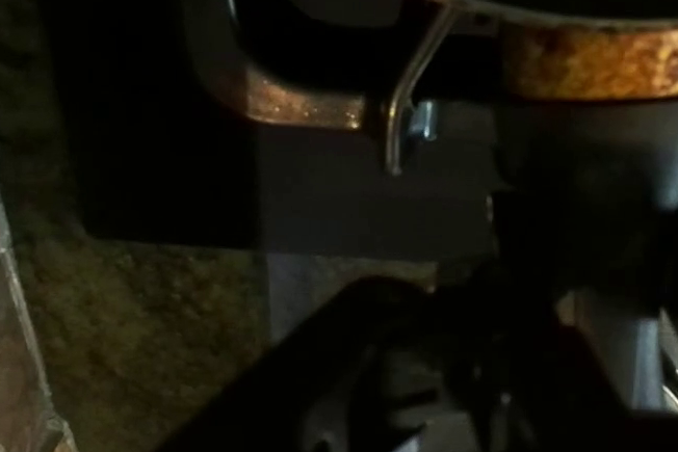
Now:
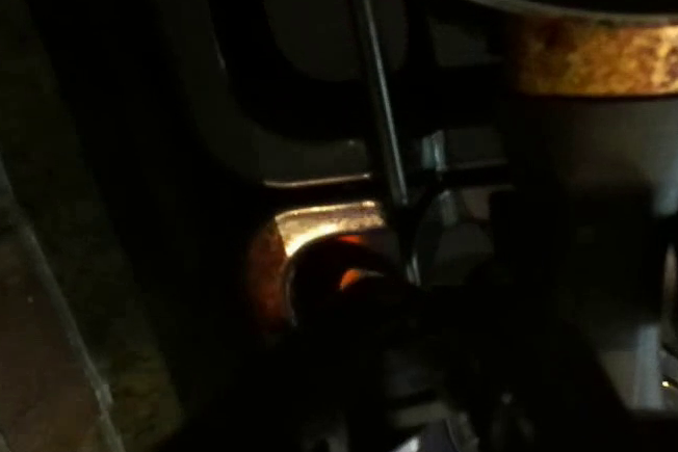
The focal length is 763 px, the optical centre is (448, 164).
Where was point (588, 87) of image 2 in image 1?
moved
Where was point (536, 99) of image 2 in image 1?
moved
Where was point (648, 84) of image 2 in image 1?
moved
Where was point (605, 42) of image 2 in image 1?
moved
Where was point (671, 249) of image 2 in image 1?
on the gripper
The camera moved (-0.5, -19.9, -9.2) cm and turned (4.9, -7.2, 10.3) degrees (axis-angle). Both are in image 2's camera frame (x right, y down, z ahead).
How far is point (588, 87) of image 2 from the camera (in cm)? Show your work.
Match in image 1: it moved, so can't triangulate
Depth by eye ≈ 13.2 cm
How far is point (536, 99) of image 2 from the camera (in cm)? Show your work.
Match in image 1: it moved, so can't triangulate
Depth by eye ≈ 13.5 cm
